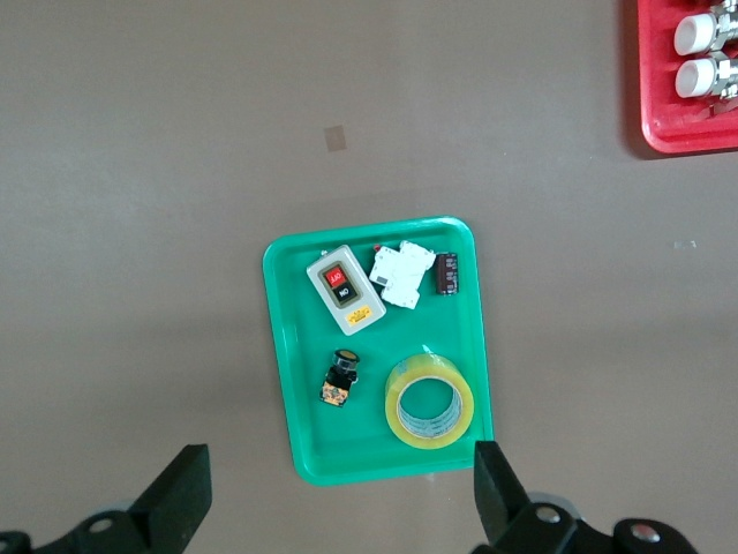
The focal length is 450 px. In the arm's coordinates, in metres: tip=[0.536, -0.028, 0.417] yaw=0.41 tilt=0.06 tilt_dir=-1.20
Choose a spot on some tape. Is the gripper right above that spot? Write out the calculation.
Tape: at (431, 433)
Spot straight below the gripper: (364, 289)
Error right in the picture ≈ 0.080 m
Error up in the picture ≈ -0.186 m
Picture right, in the arm's axes = (cos(yaw), sin(yaw)) = (cos(0.41), sin(0.41)) = (0.917, 0.399)
Picture up, in the arm's axes = (-sin(yaw), cos(yaw)) = (-0.399, 0.917)
Move = error right × picture right + error up × picture up = 0.080 × (0.917, 0.399) + (-0.186) × (-0.399, 0.917) = (0.148, -0.139) m
Target = tip + move = (0.536, -0.028) + (0.148, -0.139) = (0.684, -0.167) m
Length of the move = √(0.148² + (-0.139)²) = 0.203 m
Lined up (within 0.02 m)? 0.203 ≥ 0.02, so no
